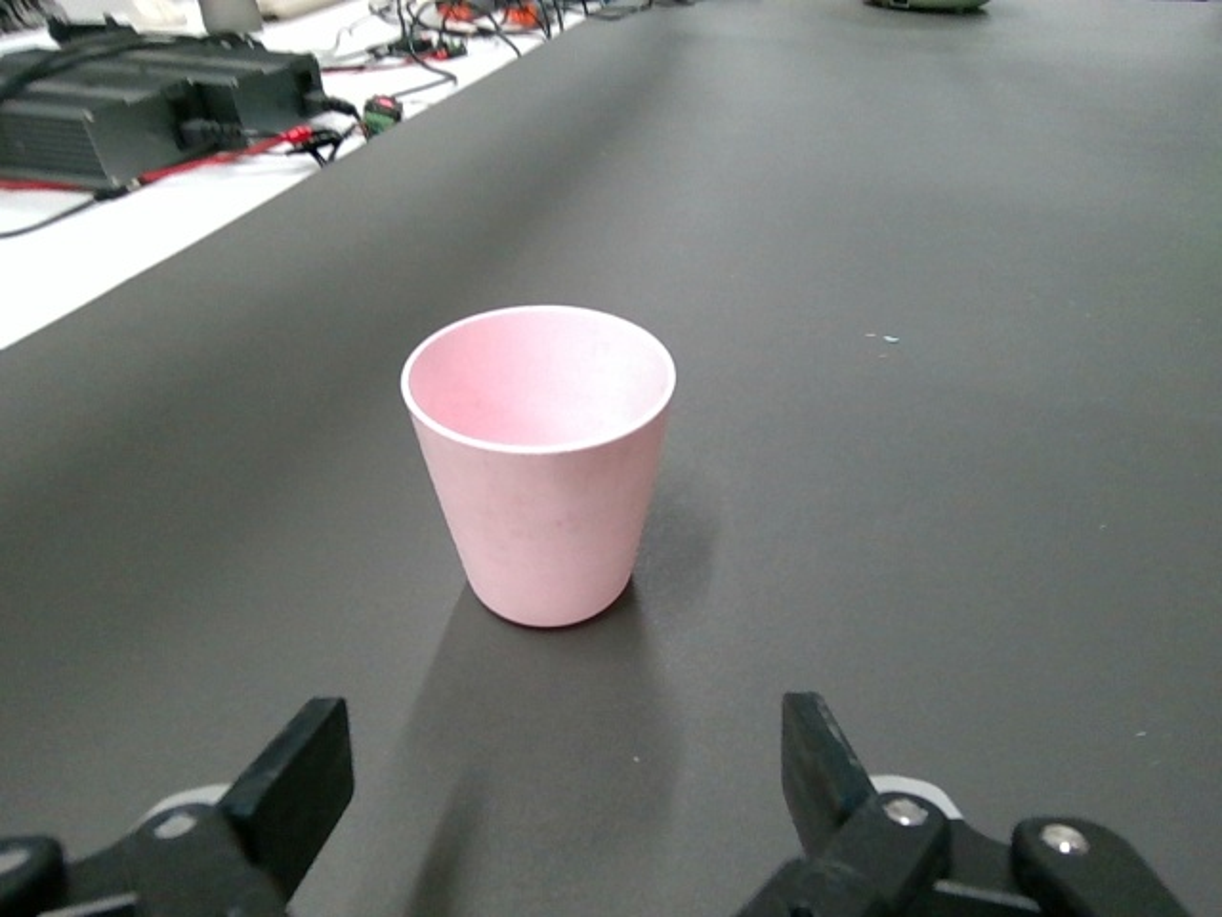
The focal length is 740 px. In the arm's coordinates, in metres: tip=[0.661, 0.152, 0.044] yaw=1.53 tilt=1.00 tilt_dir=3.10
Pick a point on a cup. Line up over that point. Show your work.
Cup: at (537, 402)
Going straight down, the gripper lands at: (578, 833)
Offset right in the picture ~ -0.015 m
Offset up in the picture ~ 0.117 m
Picture right, in the arm's axes = (cos(yaw), sin(yaw)) = (cos(1.53), sin(1.53)) = (0.041, 0.999)
Picture up, in the arm's axes = (-sin(yaw), cos(yaw)) = (-0.999, 0.041)
Move = offset right * picture right + offset up * picture up = -0.015 * (0.041, 0.999) + 0.117 * (-0.999, 0.041) = (-0.117, -0.010) m
Goal = tip + move = (0.661, 0.152) + (-0.117, -0.010) = (0.544, 0.142) m
Length of the move = sqrt((-0.117)**2 + (-0.010)**2) = 0.117 m
Lined up before the move (within 0.02 m)? 0.117 >= 0.02, so no
